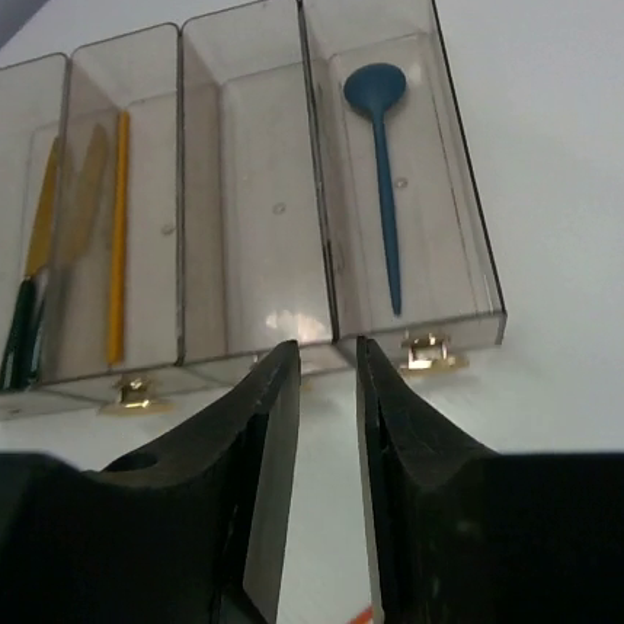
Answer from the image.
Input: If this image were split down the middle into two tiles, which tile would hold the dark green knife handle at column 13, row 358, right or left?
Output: Left.
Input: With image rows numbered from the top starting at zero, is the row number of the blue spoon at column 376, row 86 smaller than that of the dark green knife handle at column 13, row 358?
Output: Yes.
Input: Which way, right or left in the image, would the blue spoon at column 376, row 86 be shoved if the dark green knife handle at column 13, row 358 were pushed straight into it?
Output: Right.
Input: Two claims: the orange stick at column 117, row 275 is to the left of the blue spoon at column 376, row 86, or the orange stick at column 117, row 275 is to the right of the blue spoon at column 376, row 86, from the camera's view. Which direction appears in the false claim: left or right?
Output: Right.
